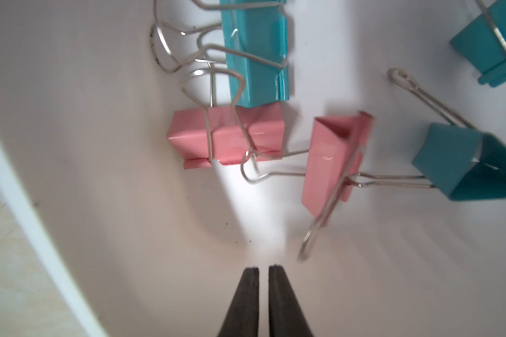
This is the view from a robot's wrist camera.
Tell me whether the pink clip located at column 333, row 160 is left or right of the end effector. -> right
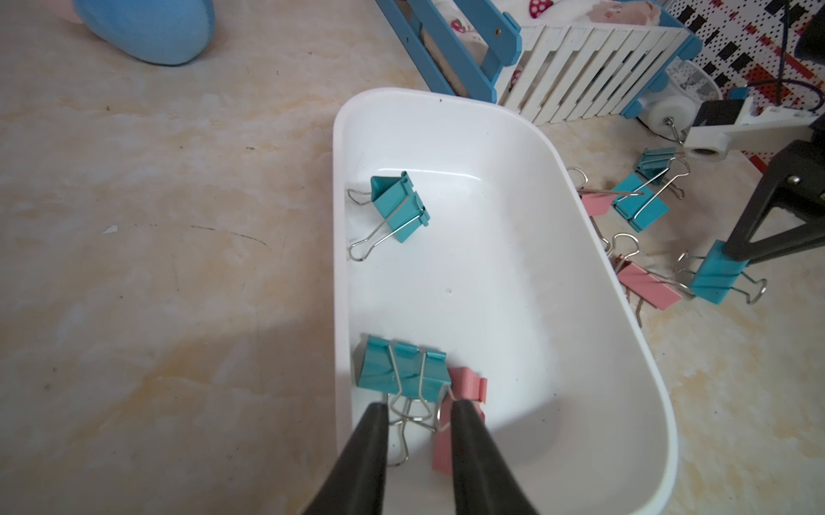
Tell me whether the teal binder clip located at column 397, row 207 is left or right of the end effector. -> left
